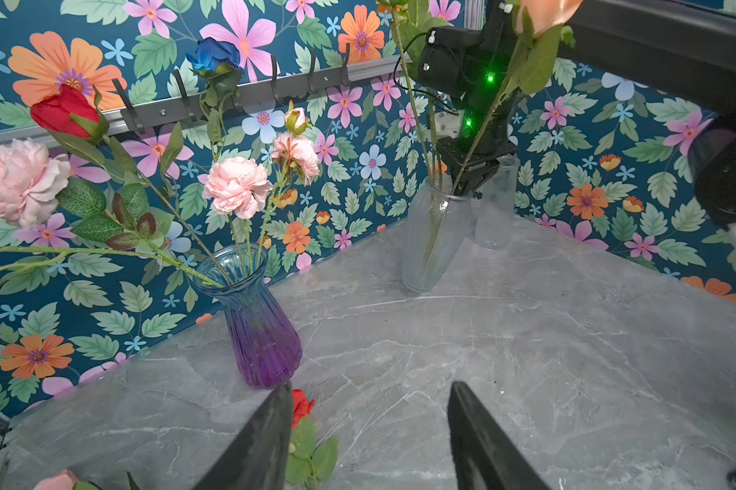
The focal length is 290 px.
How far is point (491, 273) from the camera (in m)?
0.65
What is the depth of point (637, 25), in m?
0.24
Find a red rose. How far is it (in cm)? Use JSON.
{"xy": [50, 110], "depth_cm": 32.8}
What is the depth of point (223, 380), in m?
0.51
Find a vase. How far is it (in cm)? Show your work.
Position in the image: (264, 335)
Edge pixels: (221, 249), (288, 378)
Apparent size = √((288 - 221)² + (378 - 249)²) = 145 px
Physical size ≈ 22.6 cm
Distance from the camera = focal length · physical size / apparent size = 290 · 22.6 / 145 = 45.2 cm
